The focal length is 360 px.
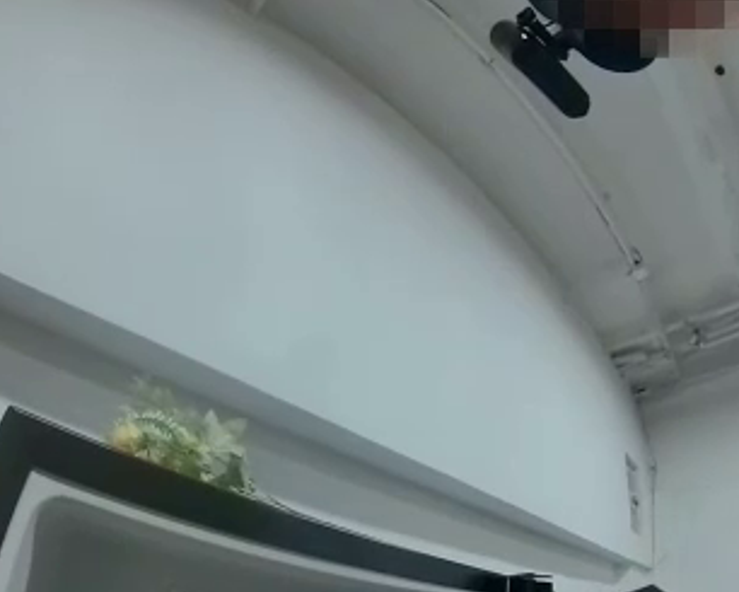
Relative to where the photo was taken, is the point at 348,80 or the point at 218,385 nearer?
the point at 218,385

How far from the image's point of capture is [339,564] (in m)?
0.155

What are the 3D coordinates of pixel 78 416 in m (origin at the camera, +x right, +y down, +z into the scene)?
(-0.456, 0.160, 0.446)

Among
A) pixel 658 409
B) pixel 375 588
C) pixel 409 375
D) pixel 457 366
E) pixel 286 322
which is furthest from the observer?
pixel 658 409

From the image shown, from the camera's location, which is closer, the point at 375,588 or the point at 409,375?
the point at 375,588

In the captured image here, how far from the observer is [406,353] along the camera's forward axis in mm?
886

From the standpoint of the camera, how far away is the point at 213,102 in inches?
35.99

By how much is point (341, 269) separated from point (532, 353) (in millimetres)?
932

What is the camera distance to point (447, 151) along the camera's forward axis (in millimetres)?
1754

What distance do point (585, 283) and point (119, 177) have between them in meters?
2.291

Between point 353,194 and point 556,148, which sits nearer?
point 353,194

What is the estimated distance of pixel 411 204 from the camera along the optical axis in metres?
1.286

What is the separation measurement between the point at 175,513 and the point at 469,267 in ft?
4.370

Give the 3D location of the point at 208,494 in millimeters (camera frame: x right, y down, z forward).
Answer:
(-70, 82, 130)

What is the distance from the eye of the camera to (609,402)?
1999mm

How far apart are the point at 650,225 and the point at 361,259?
188.2 centimetres

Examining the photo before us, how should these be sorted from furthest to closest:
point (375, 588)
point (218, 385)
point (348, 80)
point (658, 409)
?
1. point (658, 409)
2. point (348, 80)
3. point (218, 385)
4. point (375, 588)

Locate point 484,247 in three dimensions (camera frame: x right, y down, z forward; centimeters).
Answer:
(46.8, -20.9, 154.2)

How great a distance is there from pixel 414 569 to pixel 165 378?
0.546 meters

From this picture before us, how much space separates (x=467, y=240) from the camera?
145.3cm

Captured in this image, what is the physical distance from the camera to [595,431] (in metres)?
1.618

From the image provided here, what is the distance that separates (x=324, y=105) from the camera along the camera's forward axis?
4.172ft

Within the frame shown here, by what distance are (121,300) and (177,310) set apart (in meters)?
0.091
